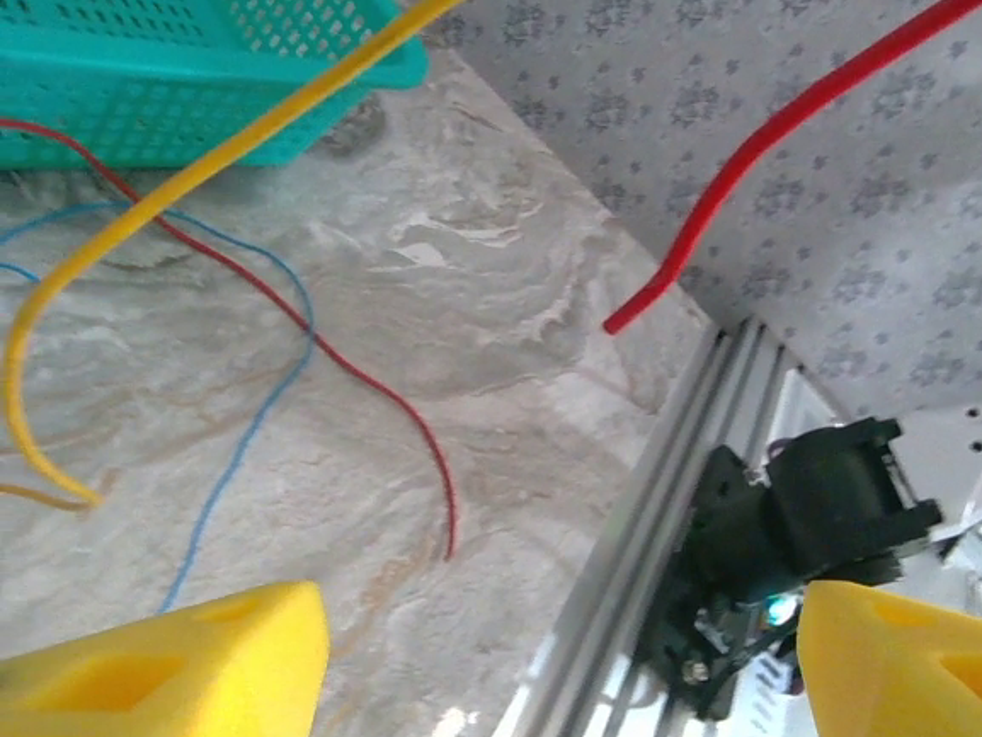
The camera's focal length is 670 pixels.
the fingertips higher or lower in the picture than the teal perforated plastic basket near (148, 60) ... Lower
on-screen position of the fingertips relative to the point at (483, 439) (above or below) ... Below
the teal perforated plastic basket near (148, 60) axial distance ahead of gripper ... 20.2 cm
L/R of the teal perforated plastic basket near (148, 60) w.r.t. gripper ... Left
